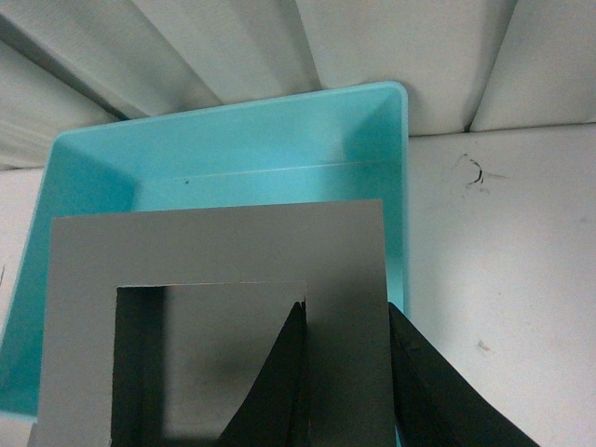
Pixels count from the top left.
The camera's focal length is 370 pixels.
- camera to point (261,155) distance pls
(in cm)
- 34.9cm.
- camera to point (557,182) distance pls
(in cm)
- 29.4cm.
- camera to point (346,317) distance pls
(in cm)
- 8.7cm.
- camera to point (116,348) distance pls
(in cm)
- 9.3cm.
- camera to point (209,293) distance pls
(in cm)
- 10.4cm.
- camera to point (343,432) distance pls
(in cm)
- 8.4cm.
